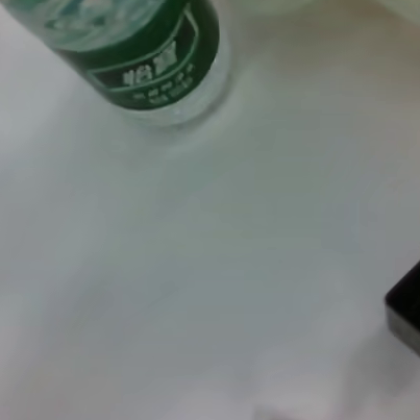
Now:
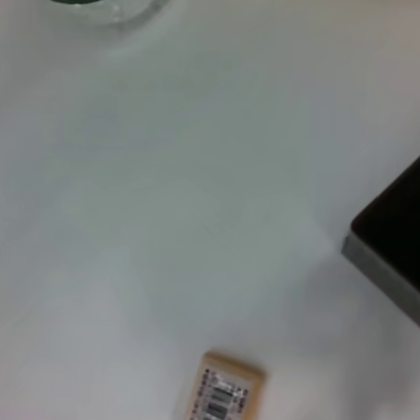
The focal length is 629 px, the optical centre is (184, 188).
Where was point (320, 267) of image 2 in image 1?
[368, 340]
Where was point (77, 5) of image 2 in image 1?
[145, 111]
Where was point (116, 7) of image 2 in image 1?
[177, 111]
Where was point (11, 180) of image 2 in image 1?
[86, 262]
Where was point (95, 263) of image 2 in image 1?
[160, 337]
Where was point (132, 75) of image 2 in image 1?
[192, 167]
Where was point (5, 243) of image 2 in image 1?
[80, 319]
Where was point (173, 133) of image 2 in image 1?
[229, 218]
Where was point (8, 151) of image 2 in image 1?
[84, 236]
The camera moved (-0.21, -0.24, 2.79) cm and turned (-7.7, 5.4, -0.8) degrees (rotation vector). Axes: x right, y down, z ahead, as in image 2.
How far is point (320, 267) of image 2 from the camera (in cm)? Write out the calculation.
In image 1: (368, 340)
Lens distortion: small
Without the rotation = (368, 340) rotated by (7.7, -5.4, 0.8) degrees = (300, 252)
Disparity in x = 300 - 320 = -20 px
Pixels from centre = 300 - 184 = 116 px
Depth = (focal length * move right - pixels from centre * move ahead) / disparity = (629 * (-0.21) - 116 * 2.79) / (-20) = (-132.09 - 323.64) / (-20) = -455.73 / (-20) = 22.8 cm
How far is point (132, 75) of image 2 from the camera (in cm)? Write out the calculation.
In image 1: (192, 167)
Lens distortion: small
Without the rotation = (192, 167) rotated by (7.7, -5.4, 0.8) degrees = (133, 81)
Disparity in y = 81 - 75 = 6 px, too small to triangulate
Estimated depth ~ 24.4 cm
